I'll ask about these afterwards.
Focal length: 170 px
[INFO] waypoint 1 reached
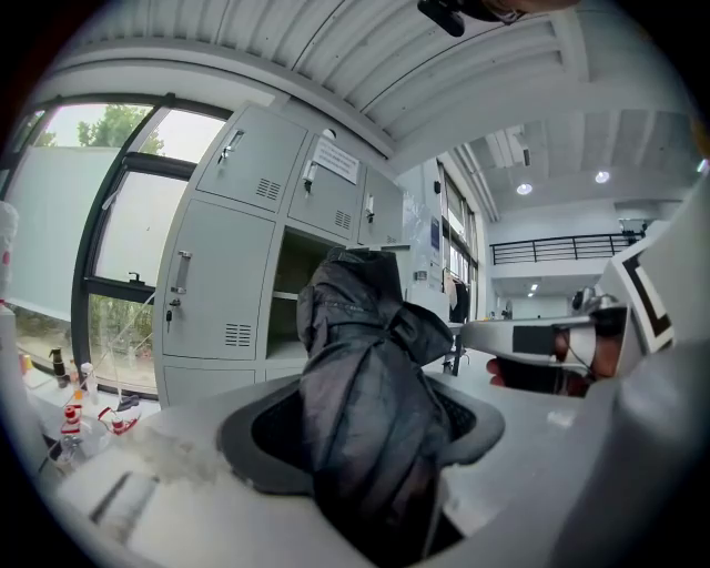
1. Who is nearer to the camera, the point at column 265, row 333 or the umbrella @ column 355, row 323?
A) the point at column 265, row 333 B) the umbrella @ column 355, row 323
B
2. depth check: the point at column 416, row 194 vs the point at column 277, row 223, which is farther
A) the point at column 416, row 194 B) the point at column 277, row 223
A
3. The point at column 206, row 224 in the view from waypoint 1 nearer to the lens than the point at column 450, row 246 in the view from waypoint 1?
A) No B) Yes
B
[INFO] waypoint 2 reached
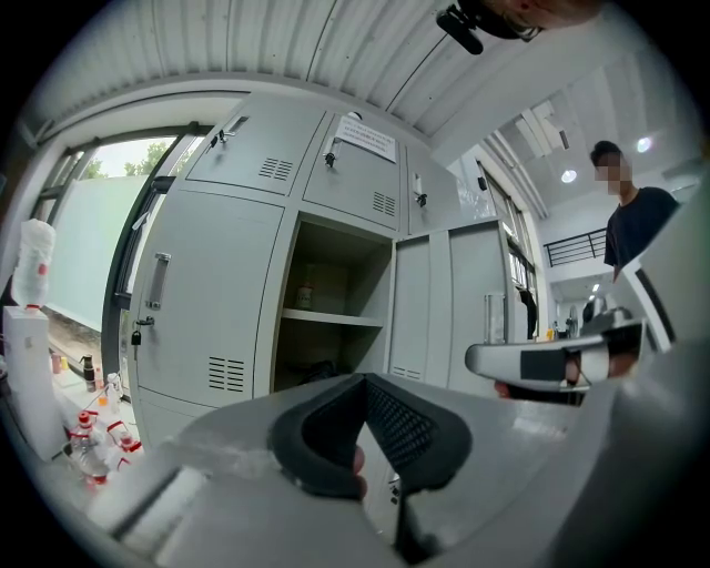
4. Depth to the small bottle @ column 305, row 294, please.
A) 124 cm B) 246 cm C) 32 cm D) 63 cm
D
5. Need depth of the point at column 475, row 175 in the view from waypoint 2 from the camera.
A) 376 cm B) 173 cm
B
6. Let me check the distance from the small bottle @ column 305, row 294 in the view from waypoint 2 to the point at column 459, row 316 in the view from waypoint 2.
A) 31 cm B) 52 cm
B
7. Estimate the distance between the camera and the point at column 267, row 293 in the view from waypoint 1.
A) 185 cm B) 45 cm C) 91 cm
B
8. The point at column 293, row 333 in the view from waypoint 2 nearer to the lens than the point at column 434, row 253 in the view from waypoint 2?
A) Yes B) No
B
